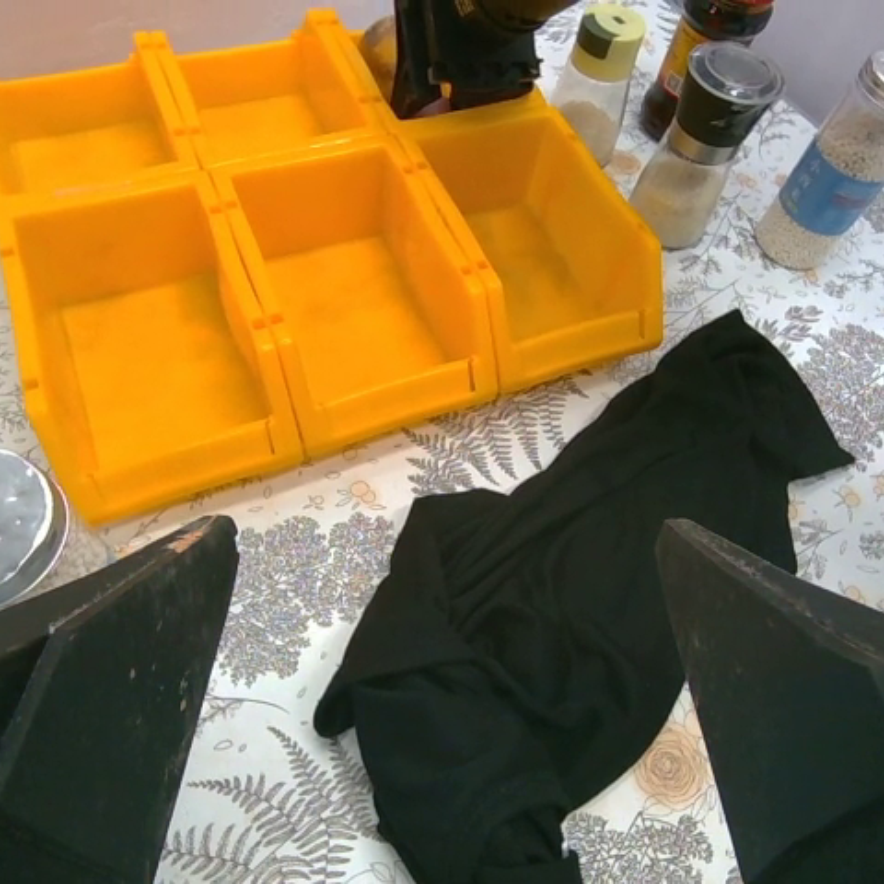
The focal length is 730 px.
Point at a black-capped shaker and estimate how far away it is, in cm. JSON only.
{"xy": [702, 139], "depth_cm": 47.7}
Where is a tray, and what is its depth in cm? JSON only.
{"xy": [157, 369], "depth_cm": 44.4}
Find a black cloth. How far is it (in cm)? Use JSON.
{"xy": [616, 535], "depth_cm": 41.3}
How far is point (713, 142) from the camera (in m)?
0.476
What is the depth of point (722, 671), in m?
0.116
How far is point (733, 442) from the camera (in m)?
0.438
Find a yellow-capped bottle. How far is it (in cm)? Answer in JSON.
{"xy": [597, 76], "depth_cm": 52.1}
